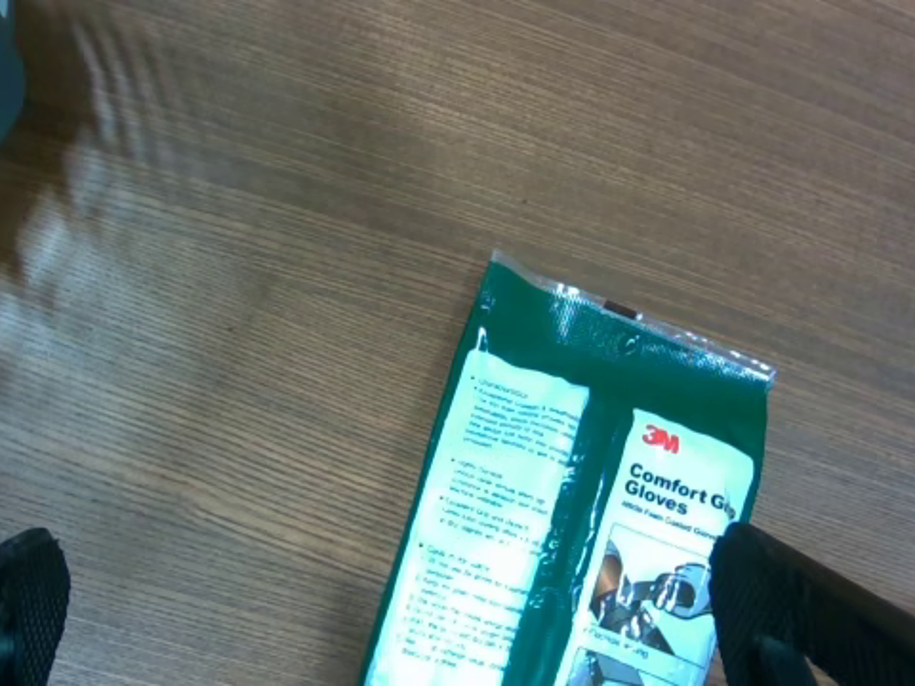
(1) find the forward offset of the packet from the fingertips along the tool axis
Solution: around 0.122 m
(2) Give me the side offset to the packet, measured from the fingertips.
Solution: right by 0.077 m
